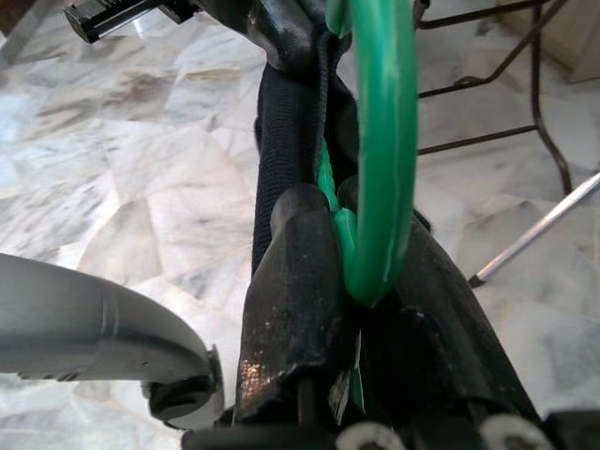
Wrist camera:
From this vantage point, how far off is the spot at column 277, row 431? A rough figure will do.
In this image, the depth of the spot at column 277, row 431 is roughly 0.06 m.
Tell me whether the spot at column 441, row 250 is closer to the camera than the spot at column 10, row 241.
yep
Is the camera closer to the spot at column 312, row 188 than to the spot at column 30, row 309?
yep
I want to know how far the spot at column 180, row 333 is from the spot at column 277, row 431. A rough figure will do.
In the real scene, the spot at column 180, row 333 and the spot at column 277, row 431 are separated by 0.45 m, point to point.
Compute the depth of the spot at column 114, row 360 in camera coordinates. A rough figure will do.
The spot at column 114, row 360 has a depth from the camera of 0.38 m.
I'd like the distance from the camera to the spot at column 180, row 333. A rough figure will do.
The camera is separated from the spot at column 180, row 333 by 0.47 m.
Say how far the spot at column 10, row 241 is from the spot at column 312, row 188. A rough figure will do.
From the spot at column 10, row 241 to the spot at column 312, row 188 it is 1.45 m.
